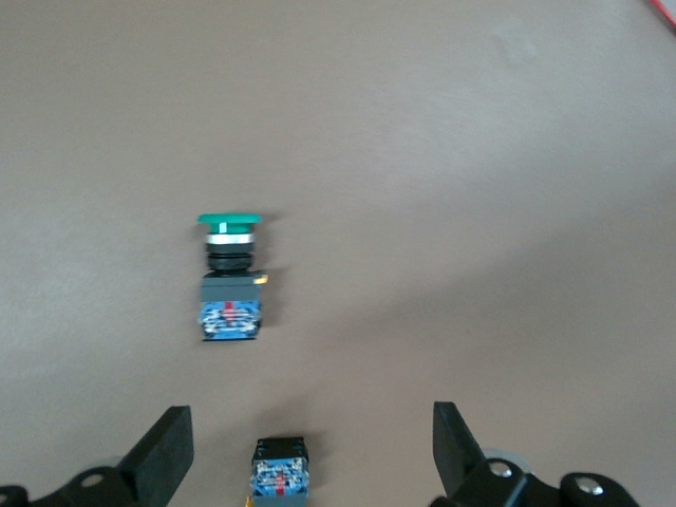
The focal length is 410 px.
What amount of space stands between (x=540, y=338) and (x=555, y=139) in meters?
0.148

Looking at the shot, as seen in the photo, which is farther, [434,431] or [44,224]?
[44,224]

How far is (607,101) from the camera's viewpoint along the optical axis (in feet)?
1.004

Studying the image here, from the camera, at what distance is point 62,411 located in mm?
262

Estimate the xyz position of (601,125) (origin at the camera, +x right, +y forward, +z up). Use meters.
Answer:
(0.196, 0.306, 0.100)

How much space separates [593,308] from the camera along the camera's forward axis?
310mm

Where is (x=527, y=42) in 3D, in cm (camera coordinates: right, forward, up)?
(13.6, 29.6, 15.7)

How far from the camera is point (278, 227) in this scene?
0.910ft

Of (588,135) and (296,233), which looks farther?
(588,135)

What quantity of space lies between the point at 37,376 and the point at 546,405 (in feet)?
1.163

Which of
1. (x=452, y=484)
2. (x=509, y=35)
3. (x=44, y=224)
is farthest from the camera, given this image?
(x=509, y=35)

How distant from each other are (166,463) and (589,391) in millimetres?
310

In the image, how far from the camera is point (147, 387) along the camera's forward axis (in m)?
0.269

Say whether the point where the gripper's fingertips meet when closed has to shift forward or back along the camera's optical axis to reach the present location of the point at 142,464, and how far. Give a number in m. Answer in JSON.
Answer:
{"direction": "back", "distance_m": 0.051}

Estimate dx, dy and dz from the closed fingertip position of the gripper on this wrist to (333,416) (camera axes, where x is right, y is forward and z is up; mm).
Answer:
(5, 122, -49)

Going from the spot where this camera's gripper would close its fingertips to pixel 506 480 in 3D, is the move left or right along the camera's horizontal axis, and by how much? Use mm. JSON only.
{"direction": "right", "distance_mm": 51}

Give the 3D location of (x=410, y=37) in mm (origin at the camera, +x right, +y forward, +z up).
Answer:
(48, 284, 154)

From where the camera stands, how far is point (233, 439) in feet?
0.912

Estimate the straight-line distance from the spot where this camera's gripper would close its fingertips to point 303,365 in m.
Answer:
0.120

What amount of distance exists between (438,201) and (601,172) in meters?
0.131

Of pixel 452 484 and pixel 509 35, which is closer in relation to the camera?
pixel 452 484

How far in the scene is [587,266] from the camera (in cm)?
30.8

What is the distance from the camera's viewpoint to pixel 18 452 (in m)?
0.259

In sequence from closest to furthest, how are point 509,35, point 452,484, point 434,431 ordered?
point 452,484 < point 434,431 < point 509,35

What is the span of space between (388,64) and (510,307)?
19.5cm

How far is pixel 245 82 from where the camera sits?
27.0cm

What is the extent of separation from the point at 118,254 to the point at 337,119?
170mm
